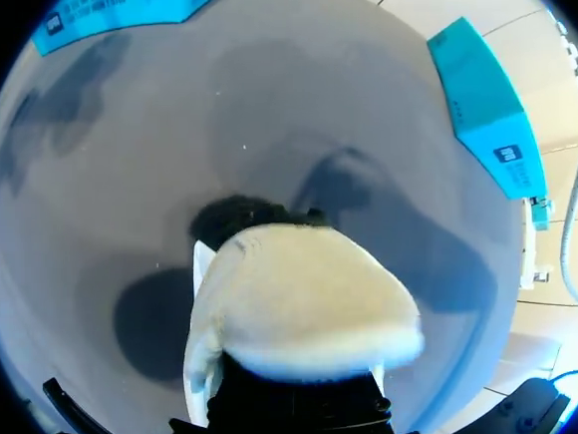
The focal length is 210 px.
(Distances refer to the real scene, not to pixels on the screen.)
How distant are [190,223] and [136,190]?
0.167ft

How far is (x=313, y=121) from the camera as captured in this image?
0.164 metres

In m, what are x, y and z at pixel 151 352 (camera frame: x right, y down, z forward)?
(-0.106, 0.101, 0.109)

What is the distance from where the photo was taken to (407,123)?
0.660ft

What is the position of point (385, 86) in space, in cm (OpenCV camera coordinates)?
(11.3, -16.0, 19.9)

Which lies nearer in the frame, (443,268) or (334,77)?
(334,77)

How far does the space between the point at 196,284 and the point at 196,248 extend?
0.024 meters

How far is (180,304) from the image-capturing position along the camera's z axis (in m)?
0.122

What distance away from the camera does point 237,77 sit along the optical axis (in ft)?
0.487

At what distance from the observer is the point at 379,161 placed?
18.0 centimetres

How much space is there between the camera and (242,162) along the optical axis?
5.68 inches

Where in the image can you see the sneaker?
(301, 310)

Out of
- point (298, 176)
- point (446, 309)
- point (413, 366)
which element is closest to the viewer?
point (298, 176)

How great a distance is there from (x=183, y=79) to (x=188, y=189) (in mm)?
101

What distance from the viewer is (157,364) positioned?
10.8 centimetres

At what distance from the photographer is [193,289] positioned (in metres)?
0.126

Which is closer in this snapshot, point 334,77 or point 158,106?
point 158,106

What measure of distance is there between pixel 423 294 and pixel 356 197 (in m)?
0.137
